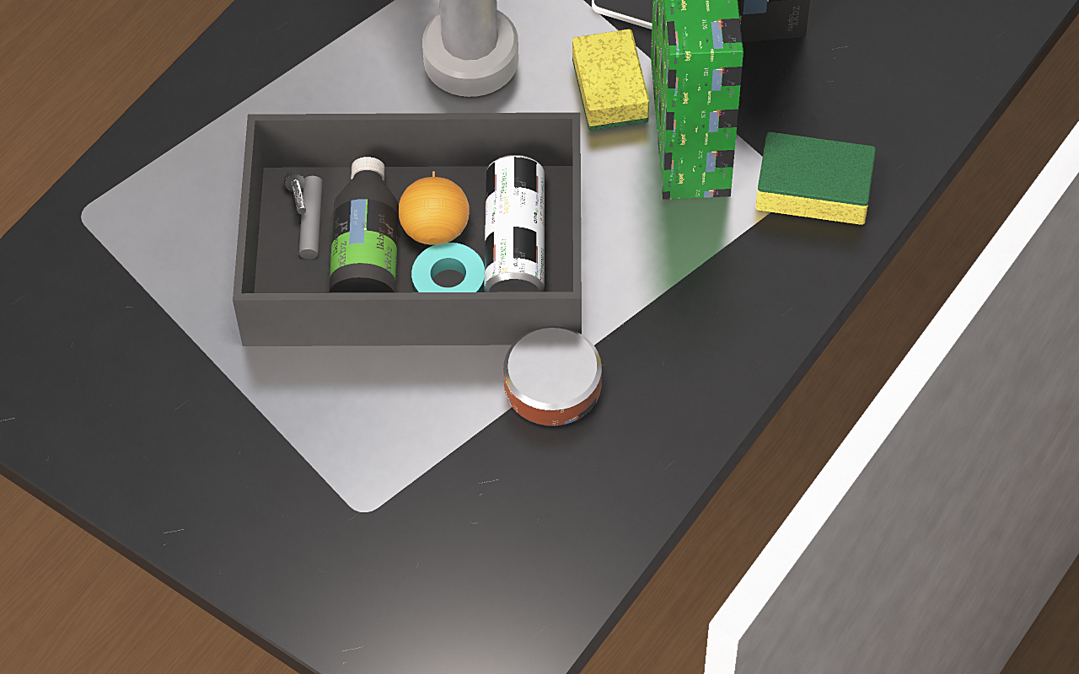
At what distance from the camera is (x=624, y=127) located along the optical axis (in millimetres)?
2343

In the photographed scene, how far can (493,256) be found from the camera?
2.21 m

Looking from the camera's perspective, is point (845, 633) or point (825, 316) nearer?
point (845, 633)

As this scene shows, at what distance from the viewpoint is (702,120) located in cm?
219.9

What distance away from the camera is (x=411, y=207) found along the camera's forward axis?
221.4 cm

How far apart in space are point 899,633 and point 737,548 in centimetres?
88.1

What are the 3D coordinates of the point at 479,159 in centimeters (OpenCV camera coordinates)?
(-5.5, -16.3, 230.9)

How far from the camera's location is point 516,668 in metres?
2.05

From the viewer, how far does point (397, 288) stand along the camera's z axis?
7.373 feet

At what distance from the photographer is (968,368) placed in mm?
1663

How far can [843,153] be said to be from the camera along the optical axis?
7.475 feet

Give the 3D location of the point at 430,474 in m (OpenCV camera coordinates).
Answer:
(-0.094, 0.118, 2.150)

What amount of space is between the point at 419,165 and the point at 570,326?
0.784ft

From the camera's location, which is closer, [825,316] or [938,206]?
[825,316]

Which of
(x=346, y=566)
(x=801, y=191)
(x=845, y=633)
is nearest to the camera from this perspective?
(x=845, y=633)

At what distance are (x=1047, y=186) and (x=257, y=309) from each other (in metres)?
0.79

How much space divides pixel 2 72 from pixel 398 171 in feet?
3.65

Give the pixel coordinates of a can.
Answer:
[514,226]
